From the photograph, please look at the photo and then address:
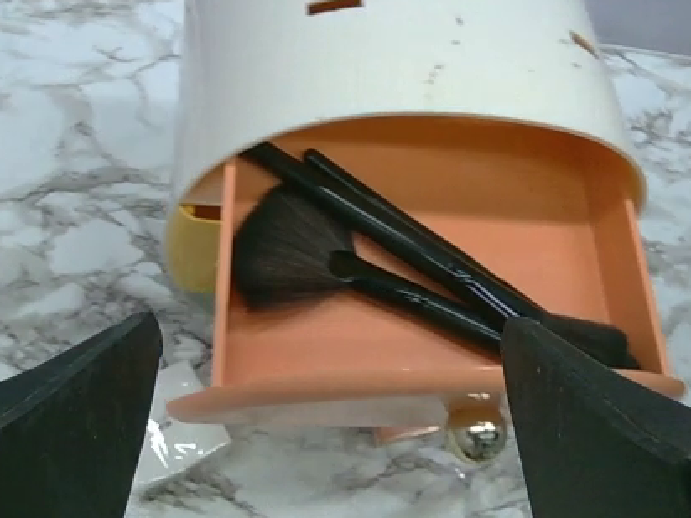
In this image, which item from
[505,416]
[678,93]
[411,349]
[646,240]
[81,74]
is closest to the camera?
[505,416]

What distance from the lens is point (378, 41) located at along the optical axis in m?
0.248

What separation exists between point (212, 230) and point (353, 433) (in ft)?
0.670

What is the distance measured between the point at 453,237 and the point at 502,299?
41 millimetres

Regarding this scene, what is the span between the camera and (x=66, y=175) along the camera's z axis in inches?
18.00

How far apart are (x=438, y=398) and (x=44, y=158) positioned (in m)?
0.357

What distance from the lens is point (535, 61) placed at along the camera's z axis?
259 mm

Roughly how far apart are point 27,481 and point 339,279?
183mm

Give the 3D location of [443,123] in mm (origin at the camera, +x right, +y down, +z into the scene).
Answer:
(48, -67, 321)

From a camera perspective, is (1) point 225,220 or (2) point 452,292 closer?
(1) point 225,220

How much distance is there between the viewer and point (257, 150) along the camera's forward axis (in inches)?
11.16

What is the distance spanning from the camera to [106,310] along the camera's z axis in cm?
42.7

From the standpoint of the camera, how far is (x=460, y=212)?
31.0 centimetres

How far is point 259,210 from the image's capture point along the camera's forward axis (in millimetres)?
274

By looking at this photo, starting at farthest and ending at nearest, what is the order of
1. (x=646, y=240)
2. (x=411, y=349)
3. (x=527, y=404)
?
1. (x=646, y=240)
2. (x=411, y=349)
3. (x=527, y=404)

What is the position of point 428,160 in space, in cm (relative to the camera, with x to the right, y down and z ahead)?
(4.0, -4.7, 31.3)

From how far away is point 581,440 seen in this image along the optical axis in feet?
0.323

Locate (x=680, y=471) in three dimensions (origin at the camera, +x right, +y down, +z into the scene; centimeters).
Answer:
(3.5, 2.2, 6.8)

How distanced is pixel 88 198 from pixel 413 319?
27.7 cm

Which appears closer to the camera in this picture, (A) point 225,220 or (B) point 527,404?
(B) point 527,404

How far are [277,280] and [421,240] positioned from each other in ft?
0.214

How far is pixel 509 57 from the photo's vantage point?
0.254 m

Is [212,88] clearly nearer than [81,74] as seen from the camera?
Yes
